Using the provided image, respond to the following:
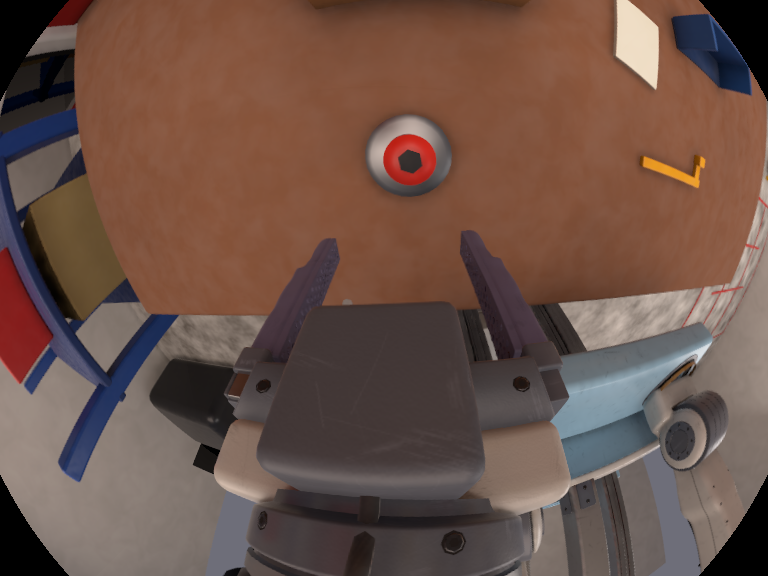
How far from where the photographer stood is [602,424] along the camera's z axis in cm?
26.1

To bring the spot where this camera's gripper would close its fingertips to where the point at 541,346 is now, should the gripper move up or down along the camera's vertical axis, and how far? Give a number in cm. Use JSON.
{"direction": "down", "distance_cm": 4.8}

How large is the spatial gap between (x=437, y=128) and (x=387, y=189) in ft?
0.28

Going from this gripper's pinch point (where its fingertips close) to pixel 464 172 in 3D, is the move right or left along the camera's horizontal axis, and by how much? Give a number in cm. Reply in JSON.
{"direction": "right", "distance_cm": 7.8}

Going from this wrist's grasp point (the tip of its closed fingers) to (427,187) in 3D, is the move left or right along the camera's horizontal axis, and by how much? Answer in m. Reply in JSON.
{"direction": "right", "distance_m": 0.036}

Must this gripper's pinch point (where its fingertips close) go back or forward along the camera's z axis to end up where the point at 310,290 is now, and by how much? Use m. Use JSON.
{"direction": "back", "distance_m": 0.047}

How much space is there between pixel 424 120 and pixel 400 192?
0.268 feet

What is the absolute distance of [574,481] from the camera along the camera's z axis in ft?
0.73

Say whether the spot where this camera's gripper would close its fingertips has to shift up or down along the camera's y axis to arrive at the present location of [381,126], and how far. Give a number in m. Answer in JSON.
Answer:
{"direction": "up", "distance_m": 0.132}

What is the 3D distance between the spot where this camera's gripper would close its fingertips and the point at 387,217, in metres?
0.13

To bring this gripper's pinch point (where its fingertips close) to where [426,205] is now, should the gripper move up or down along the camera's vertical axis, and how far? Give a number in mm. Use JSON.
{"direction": "up", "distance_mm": 65}

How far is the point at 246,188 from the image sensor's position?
10.71 inches

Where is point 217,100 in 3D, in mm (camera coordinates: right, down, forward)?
(-199, -224, 203)

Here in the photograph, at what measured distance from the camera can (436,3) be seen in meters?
0.14

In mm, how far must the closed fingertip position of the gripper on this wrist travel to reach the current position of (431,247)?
152

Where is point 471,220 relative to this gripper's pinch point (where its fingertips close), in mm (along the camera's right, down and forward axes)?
(93, -51, 117)

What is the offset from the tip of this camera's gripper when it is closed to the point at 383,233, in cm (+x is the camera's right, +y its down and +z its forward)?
(-1.0, -3.7, 13.5)

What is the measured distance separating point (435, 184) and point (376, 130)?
84mm

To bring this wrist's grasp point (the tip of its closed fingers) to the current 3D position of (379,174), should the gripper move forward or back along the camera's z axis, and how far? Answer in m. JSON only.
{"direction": "forward", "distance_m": 0.083}

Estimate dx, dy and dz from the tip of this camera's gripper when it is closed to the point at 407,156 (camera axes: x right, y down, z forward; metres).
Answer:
(0.010, -0.082, 0.030)
